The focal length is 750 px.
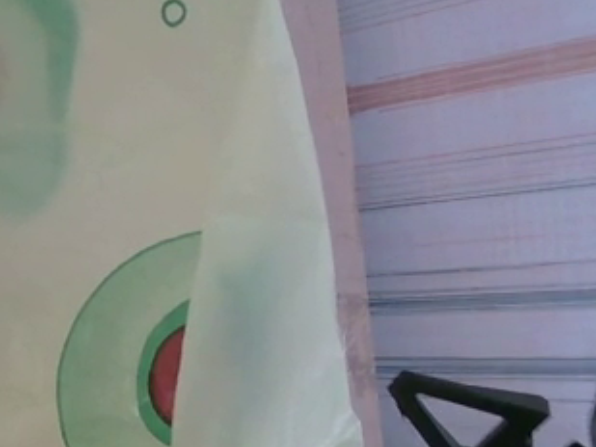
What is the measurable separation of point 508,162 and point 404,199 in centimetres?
10.9

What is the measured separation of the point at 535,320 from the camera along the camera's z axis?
781 mm

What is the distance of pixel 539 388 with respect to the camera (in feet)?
2.577

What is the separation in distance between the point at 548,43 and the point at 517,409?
470 mm

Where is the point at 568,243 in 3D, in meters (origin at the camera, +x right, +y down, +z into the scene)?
(0.258, 0.021, 0.762)

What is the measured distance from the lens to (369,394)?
78.3 cm

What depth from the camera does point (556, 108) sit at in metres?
0.756

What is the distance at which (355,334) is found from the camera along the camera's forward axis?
75.2 centimetres

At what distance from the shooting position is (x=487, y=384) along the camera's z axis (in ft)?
2.643

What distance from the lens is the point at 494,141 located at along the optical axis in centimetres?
78.2

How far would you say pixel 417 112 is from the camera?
0.809 m

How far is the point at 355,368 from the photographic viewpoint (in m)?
0.749

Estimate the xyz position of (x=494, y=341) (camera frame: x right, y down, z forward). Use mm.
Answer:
(201, 124, 799)

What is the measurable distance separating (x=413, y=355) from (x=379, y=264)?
0.347 ft

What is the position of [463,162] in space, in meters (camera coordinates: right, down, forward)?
(0.165, -0.060, 0.796)

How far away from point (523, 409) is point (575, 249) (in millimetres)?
413

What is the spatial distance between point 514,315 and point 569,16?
288 mm
